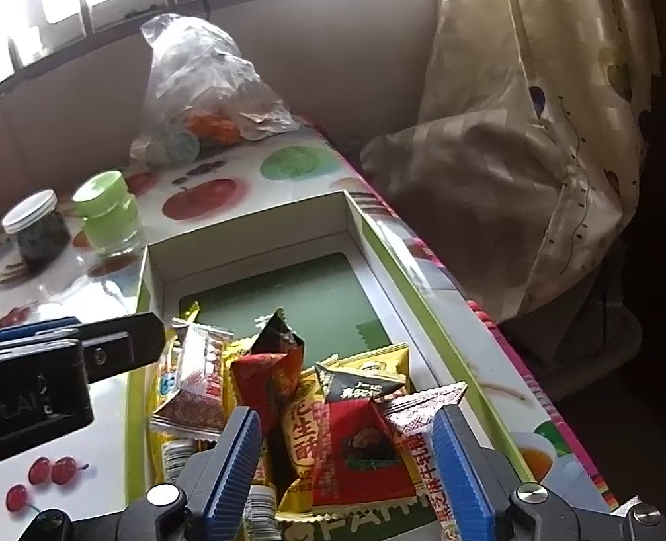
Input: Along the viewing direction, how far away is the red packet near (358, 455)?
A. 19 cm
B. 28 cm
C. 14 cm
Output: C
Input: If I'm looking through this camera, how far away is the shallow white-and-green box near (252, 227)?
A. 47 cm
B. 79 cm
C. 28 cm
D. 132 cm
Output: C
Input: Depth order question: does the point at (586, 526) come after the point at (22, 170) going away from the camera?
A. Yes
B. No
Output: B
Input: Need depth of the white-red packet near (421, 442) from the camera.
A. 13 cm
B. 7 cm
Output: A
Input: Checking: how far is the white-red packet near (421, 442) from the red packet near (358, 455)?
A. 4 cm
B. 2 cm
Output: B
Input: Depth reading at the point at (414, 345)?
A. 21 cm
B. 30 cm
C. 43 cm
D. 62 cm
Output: A
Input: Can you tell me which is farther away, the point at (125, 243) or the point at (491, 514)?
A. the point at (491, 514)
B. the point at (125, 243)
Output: B
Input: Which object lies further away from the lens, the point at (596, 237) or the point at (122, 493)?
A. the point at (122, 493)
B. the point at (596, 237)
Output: B
